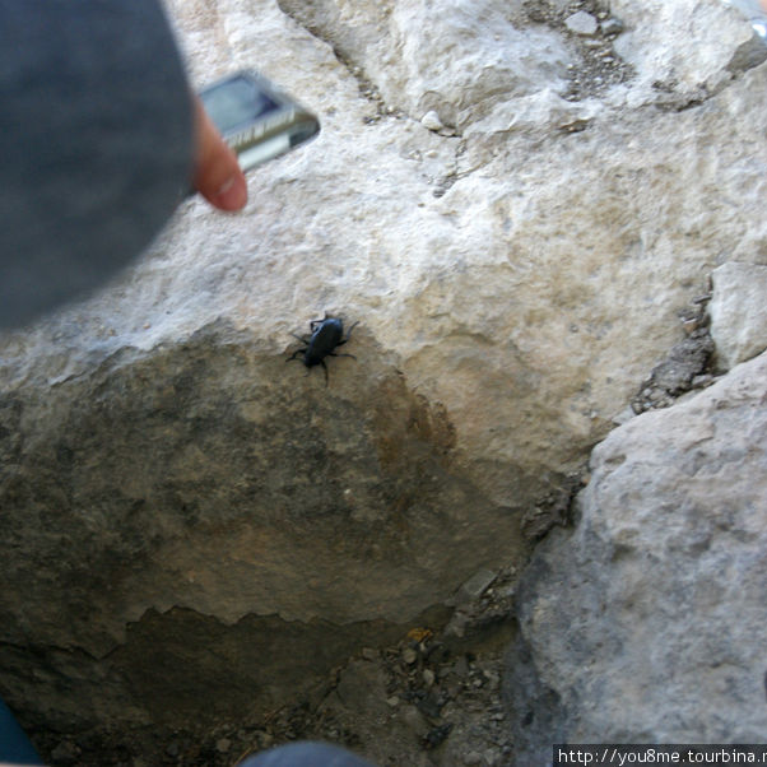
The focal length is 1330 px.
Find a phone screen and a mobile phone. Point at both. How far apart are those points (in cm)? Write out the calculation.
Phone screen: at (236, 103), depth ≈ 65.0 cm
Mobile phone: at (258, 117), depth ≈ 64.1 cm
Difference in the image plane ≈ 1.3 cm
Depth difference = 65.0 - 64.1 = 0.9 cm
Total distance = sqrt(difference in the image plane^2 + depth difference^2) = sqrt(1.3^2 + 0.9^2) = 1.6 cm
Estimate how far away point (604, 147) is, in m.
0.705
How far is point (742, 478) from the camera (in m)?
0.577
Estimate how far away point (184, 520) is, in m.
0.704
